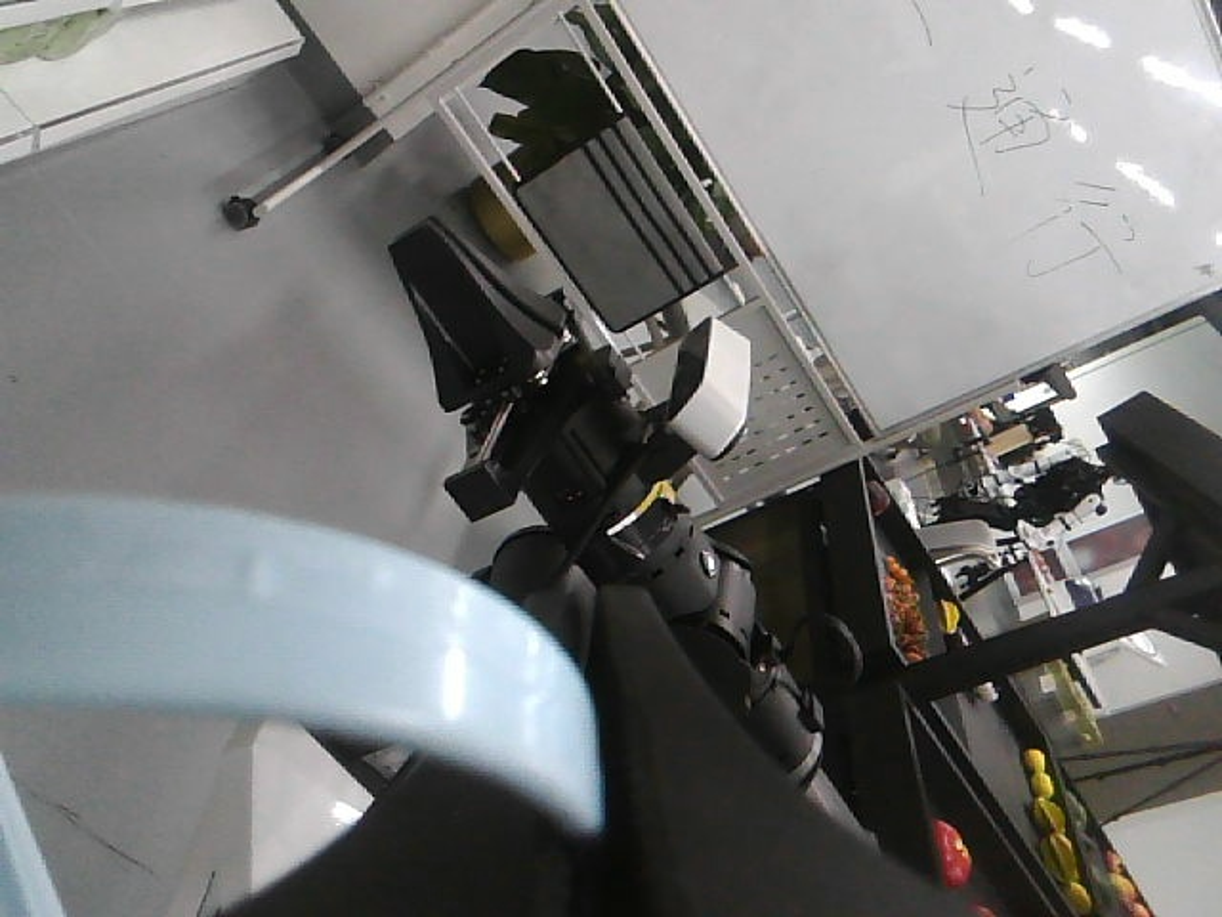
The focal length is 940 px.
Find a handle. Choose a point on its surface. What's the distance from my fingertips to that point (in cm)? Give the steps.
Where the fingertips would meet: pixel (591, 655), depth ~ 12.0 cm
Handle: pixel (289, 633), depth ~ 6.1 cm
Forward = object depth - fingertip depth = 6.1 - 12.0 = -5.9 cm
Right of the fingertips ~ -2.0 cm
Down from the fingertips ~ -1.6 cm
Total distance = sqrt(forward**2 + right**2 + down**2) = sqrt((-5.9)**2 + (-2.0)**2 + (-1.6)**2) = 6.4 cm
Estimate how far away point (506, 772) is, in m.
0.08
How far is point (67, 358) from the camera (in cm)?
138.6
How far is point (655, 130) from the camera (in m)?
1.91
